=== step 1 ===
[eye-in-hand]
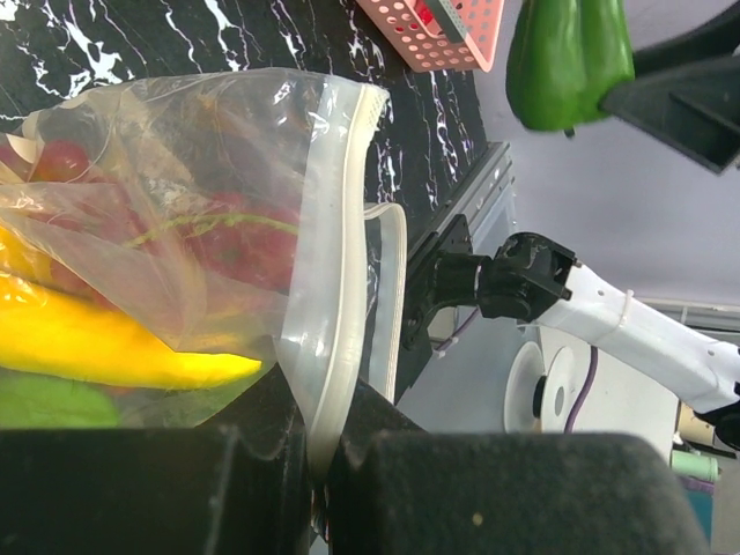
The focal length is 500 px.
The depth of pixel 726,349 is 529 mm.
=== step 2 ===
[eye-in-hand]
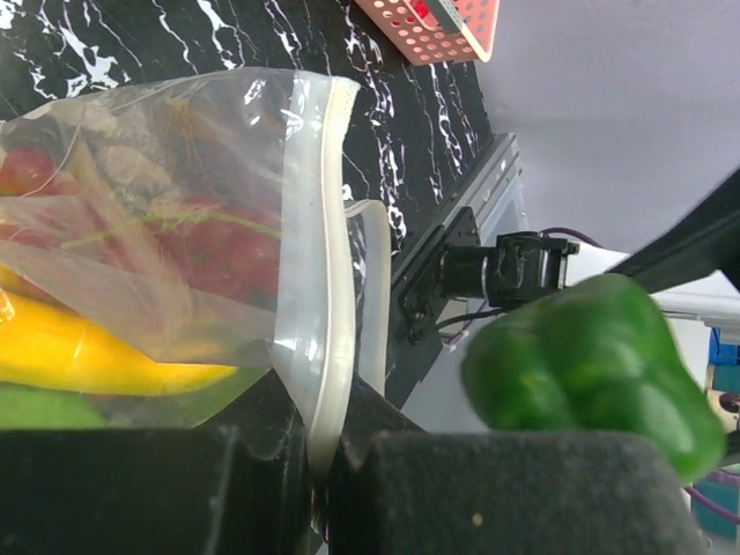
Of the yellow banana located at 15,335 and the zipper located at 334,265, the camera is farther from the yellow banana.
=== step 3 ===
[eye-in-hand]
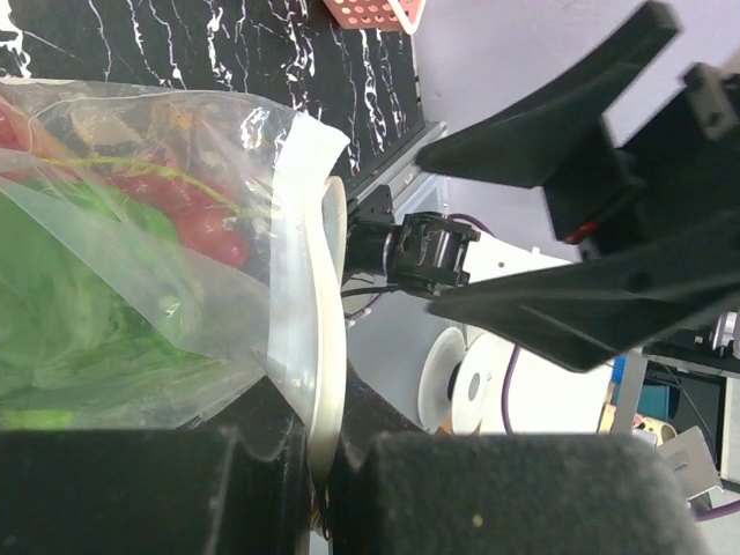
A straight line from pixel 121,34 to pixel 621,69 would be 299 mm long.
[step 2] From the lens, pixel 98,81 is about 271 mm away.
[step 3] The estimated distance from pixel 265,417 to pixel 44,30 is 313 mm.
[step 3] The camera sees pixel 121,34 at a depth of 319 mm.
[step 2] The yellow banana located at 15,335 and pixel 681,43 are 719 mm apart.
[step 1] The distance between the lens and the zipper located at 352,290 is 93 mm.
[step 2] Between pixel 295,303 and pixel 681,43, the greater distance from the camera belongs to pixel 681,43.
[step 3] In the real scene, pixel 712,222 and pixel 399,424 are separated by 150 mm, point to point.
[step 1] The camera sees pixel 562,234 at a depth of 843 mm.
